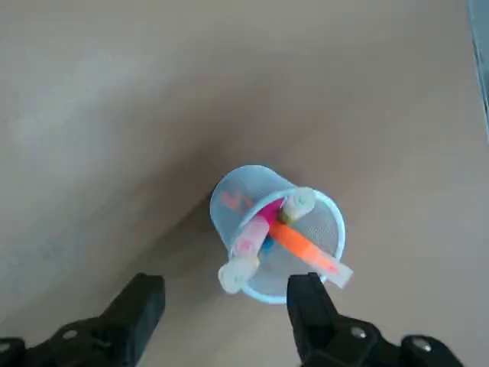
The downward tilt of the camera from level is 67 deg.
